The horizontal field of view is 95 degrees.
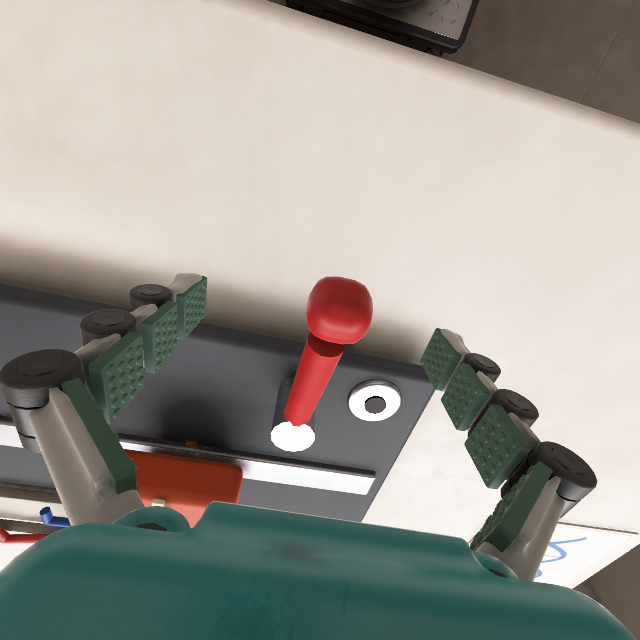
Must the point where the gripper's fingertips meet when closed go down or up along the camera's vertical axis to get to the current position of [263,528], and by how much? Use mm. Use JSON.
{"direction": "down", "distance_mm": 30}

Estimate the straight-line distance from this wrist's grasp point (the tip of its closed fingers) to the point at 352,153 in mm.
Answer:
152

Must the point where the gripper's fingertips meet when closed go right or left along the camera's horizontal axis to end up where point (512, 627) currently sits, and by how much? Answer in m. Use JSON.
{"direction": "right", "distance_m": 0.023}

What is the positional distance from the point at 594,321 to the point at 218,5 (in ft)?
1.37

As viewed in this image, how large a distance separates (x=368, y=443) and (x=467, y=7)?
0.99 m

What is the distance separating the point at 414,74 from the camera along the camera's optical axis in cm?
20.2

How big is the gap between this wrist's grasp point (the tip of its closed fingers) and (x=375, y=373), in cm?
15.1

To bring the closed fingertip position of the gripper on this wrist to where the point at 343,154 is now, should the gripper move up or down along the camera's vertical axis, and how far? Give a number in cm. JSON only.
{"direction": "up", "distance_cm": 12.9}

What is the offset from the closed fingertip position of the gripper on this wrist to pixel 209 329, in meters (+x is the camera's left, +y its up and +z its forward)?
(0.103, -0.008, 0.118)

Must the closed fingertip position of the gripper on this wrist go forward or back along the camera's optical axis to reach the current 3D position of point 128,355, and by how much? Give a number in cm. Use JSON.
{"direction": "back", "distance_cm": 6.4}

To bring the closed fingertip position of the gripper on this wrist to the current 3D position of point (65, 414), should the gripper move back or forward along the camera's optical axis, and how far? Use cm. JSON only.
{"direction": "back", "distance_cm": 8.8}

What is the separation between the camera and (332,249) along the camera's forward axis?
0.856 ft

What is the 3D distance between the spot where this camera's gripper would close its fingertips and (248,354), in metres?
0.14

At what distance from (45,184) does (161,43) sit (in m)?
0.14

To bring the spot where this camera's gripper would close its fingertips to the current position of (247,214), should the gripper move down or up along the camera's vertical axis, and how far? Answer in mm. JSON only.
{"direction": "up", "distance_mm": 90}

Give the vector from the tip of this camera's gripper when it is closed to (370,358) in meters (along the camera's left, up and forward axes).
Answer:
(-0.050, -0.038, 0.139)

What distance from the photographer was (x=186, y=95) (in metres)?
0.21

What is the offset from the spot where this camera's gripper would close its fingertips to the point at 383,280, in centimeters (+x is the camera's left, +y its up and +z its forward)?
(-6.0, 3.8, 12.6)

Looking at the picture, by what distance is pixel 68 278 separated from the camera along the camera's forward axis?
0.27 metres

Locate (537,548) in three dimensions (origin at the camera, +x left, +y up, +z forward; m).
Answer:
(-0.050, -0.052, 0.066)
